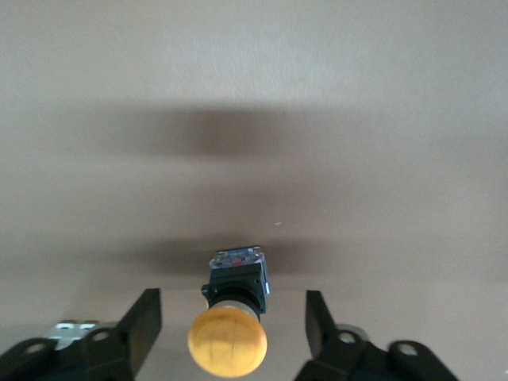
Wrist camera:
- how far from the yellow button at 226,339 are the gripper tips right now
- 25 mm
